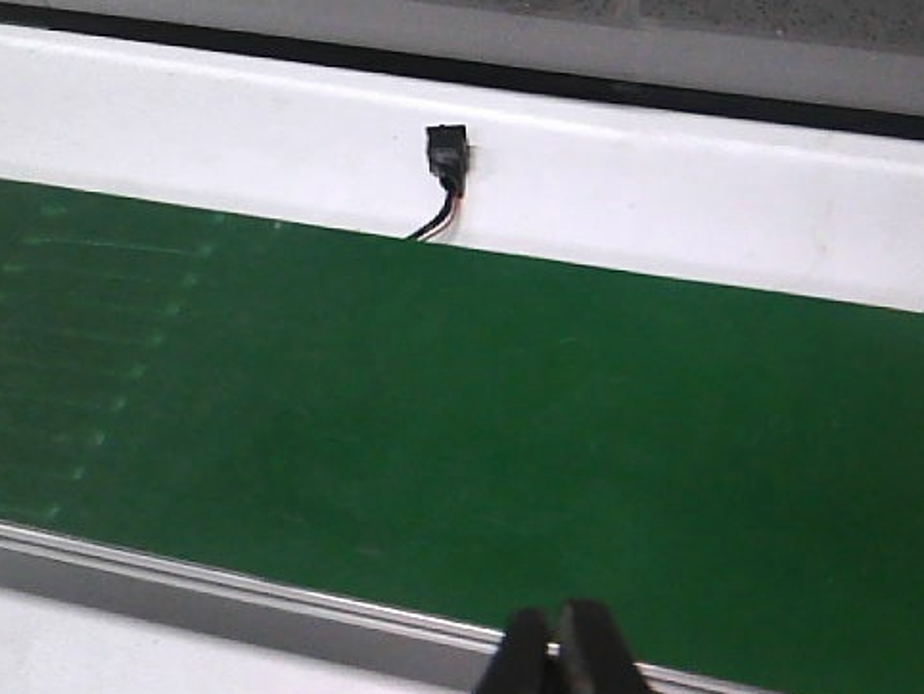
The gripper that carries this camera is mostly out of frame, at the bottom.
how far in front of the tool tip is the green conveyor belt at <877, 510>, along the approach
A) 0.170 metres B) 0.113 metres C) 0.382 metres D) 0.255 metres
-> A)
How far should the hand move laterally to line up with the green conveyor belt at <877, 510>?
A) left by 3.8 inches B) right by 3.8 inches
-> B)
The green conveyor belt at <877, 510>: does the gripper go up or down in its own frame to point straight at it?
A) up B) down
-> B)
